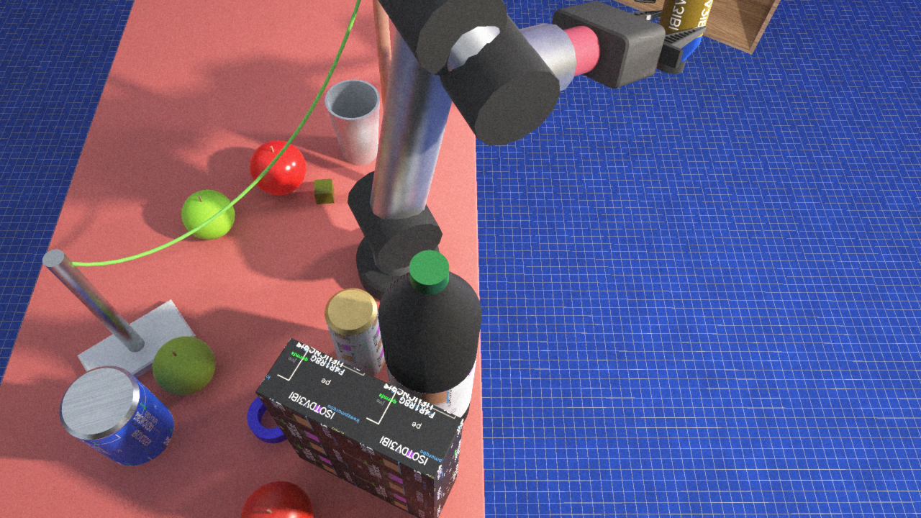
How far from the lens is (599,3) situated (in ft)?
2.16

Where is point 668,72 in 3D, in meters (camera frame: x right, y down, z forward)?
(0.225, -0.203, 0.738)

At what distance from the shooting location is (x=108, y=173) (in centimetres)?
92.4

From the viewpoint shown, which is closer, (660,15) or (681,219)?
(660,15)

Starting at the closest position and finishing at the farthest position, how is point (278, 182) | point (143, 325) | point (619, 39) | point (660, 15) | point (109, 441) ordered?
point (619, 39) → point (109, 441) → point (660, 15) → point (143, 325) → point (278, 182)

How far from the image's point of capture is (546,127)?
1949 millimetres

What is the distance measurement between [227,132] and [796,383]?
1.35 metres

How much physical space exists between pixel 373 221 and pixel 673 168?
1362 millimetres

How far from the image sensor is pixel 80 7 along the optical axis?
2.14 m

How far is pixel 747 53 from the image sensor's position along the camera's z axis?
212.9 centimetres

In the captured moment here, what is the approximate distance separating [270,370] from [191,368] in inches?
8.38

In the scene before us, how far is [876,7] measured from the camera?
2.26 metres

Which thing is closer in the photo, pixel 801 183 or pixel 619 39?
pixel 619 39

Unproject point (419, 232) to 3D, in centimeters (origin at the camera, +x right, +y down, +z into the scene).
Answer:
(-4.4, -2.8, 72.9)

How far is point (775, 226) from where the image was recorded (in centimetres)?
180.0

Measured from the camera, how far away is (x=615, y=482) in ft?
4.76

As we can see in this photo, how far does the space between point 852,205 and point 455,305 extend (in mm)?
1694
